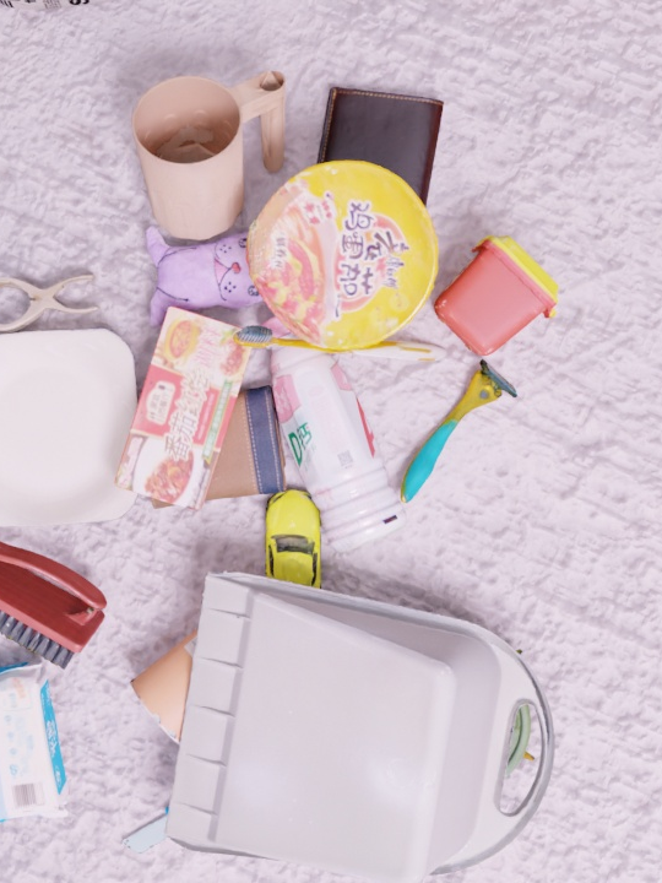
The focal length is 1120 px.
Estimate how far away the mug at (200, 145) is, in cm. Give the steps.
Edges: (201, 77), (201, 241)
Physical size across the line of sight ≈ 13.0 cm
Size in pixels = 241 - 77 = 164 px
Depth = focal length * physical size / size in pixels = 1120 * 13.0 / 164 = 88.8 cm
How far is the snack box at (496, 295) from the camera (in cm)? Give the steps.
Edges: (457, 336), (535, 260)
Physical size across the line of sight ≈ 8.6 cm
Size in pixels = sqrt((535 - 457)^2 + (336 - 260)^2) = 109 px
Depth = focal length * physical size / size in pixels = 1120 * 8.6 / 109 = 88.4 cm
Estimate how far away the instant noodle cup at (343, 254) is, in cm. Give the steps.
Edges: (247, 254), (438, 254)
Physical size across the line of sight ≈ 14.9 cm
Size in pixels = 438 - 247 = 191 px
Depth = focal length * physical size / size in pixels = 1120 * 14.9 / 191 = 87.4 cm
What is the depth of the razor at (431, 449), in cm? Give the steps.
Edges: (401, 497), (512, 386)
Physical size across the line of sight ≈ 12.9 cm
Size in pixels = sqrt((512 - 401)^2 + (497 - 386)^2) = 157 px
Depth = focal length * physical size / size in pixels = 1120 * 12.9 / 157 = 92.0 cm
